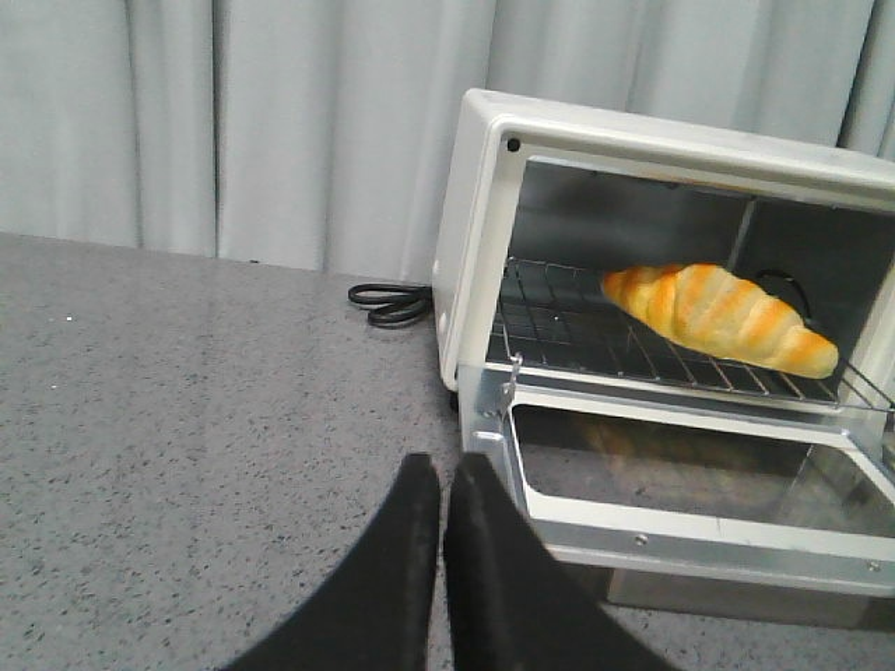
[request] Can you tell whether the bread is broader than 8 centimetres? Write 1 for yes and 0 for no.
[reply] 0
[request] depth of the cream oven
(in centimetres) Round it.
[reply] Looks like 44 centimetres.
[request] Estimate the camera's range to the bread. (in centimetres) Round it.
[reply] Maybe 44 centimetres.
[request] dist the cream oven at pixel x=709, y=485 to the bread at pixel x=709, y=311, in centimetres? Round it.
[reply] Roughly 11 centimetres.
